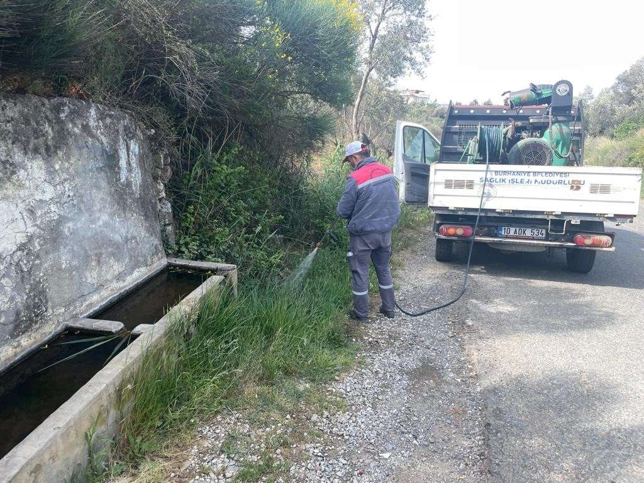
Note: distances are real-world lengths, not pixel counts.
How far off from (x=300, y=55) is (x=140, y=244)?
3.64 m

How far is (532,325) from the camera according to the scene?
15.3 ft

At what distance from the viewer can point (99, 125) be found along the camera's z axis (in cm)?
380

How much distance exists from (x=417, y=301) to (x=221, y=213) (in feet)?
7.74

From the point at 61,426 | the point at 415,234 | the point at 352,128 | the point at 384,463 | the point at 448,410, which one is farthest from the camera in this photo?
the point at 352,128

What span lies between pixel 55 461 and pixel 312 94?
5820mm

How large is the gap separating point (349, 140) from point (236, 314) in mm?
12104

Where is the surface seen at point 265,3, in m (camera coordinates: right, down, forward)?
(-0.71, -2.97, 5.89)

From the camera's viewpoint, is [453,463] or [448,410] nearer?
[453,463]

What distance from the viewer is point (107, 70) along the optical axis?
4.04 metres

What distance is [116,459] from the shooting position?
2480mm

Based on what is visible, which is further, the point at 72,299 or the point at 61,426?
the point at 72,299

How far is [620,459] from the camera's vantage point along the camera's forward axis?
275 centimetres

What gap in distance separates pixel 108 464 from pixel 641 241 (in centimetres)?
916

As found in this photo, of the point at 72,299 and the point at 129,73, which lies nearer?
the point at 72,299

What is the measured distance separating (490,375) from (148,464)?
8.37ft

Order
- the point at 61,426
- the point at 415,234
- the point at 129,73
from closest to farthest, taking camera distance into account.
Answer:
the point at 61,426 → the point at 129,73 → the point at 415,234

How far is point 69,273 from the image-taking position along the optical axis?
335 cm

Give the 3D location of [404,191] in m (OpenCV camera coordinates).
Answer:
(1.29, -0.79, 7.45)

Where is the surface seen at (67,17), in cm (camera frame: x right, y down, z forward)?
(-165, -146, 307)

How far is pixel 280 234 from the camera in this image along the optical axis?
6.15 meters

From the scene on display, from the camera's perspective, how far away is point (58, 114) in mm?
3322

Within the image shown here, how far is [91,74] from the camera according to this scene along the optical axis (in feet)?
12.6
